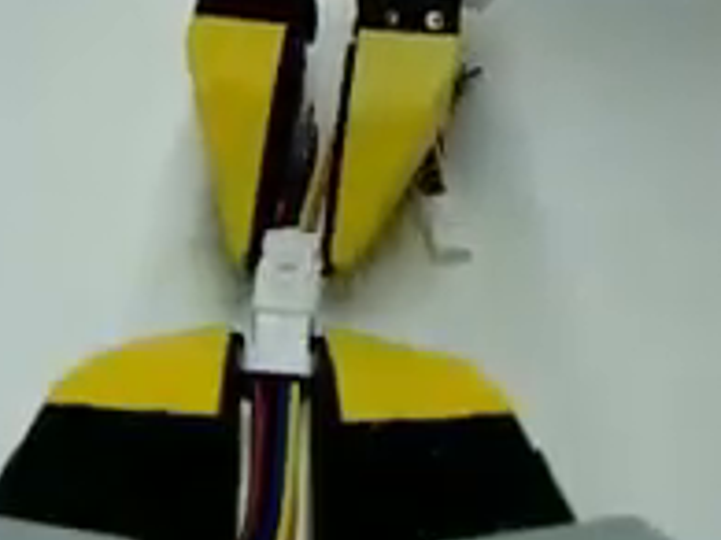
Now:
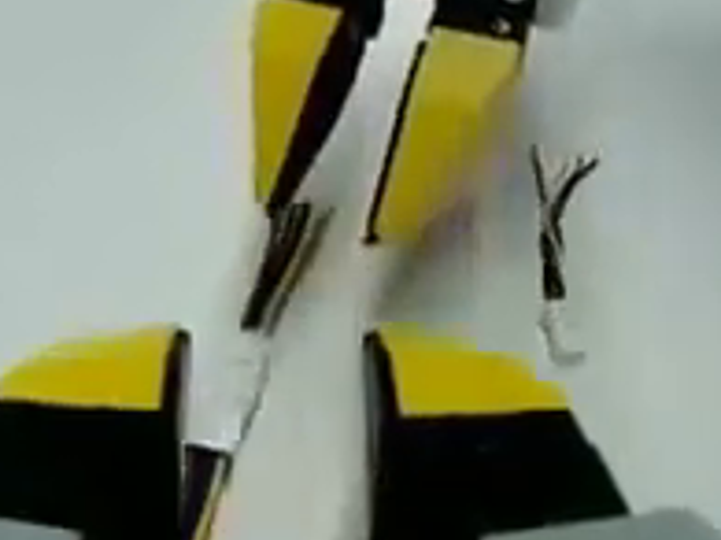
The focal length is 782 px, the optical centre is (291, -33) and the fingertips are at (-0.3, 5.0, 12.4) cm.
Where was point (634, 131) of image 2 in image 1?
[560, 94]
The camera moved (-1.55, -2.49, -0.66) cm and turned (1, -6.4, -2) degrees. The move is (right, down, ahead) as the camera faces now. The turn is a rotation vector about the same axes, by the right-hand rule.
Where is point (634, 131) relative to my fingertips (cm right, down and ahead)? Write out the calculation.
In image 1: (560, 94)
Lens distortion: too large to triangulate
Depth by eye ≈ 26.2 cm
Right of the camera ≈ 12.5 cm
Down from the camera ≈ 6.0 cm
Offset = (right, down, depth) - fingertips = (12.5, 6.0, 26.2) - (-0.3, 5.0, 12.4) = (12.8, 1.0, 13.8) cm
Would the fingertips close on that exact spot? no
